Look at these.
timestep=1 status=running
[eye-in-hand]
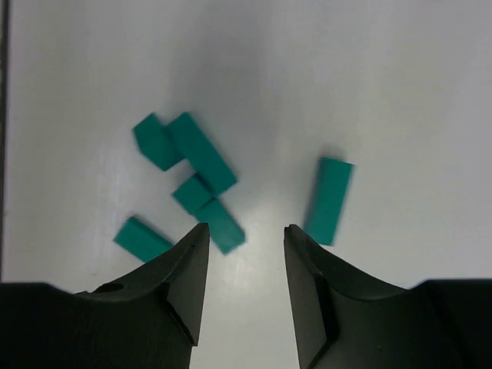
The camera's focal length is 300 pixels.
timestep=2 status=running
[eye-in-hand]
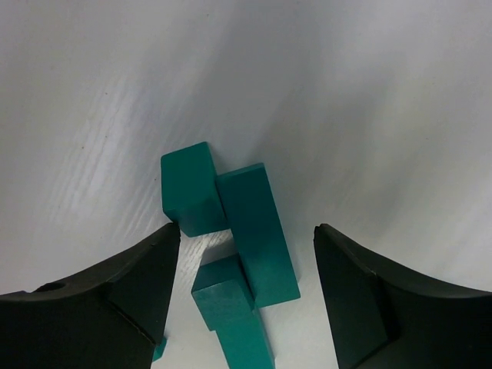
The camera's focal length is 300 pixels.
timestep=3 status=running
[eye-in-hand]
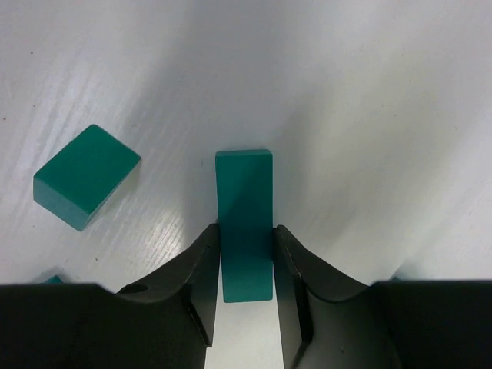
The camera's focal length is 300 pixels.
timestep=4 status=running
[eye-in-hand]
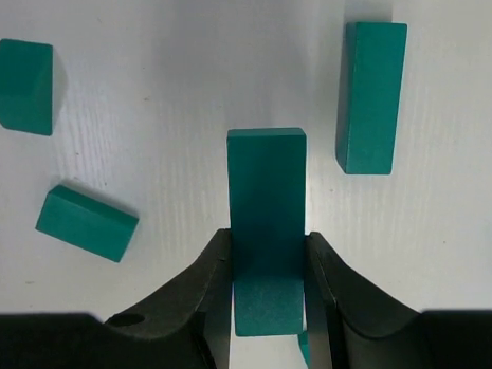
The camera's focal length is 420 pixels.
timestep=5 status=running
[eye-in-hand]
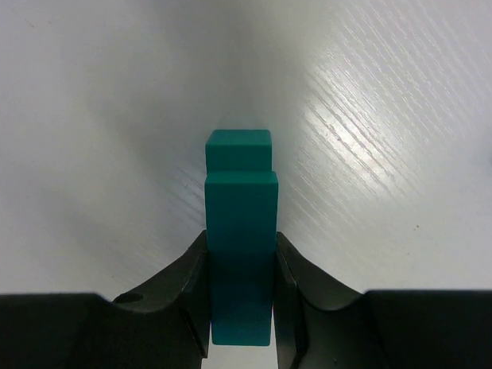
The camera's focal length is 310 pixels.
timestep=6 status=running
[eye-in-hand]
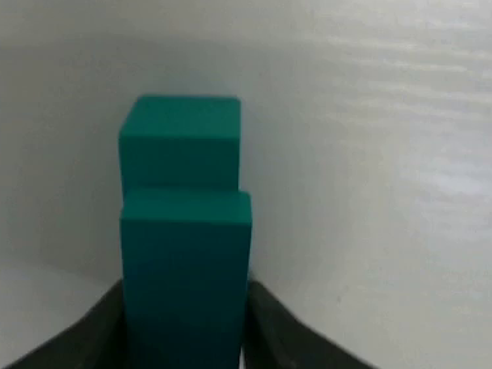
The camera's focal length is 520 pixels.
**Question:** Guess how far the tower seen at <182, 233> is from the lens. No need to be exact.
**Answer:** 99 mm from the camera.

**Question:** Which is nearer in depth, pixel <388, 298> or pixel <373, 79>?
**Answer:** Pretty sure it's pixel <373, 79>.

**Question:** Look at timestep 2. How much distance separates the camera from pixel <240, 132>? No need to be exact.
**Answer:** It's about 152 mm away.

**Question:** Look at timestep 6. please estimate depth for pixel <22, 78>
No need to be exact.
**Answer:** Approximately 121 mm.

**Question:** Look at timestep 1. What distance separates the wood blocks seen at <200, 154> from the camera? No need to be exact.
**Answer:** The camera is 260 mm from the wood blocks seen at <200, 154>.

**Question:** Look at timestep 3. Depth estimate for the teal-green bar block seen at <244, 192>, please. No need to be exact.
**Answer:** Looks like 136 mm.

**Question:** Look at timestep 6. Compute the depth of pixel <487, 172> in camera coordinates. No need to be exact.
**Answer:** 133 mm.

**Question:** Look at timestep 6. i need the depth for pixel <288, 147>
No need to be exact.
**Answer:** Its depth is about 130 mm.

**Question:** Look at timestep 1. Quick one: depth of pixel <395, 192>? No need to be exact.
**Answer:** Looks like 285 mm.

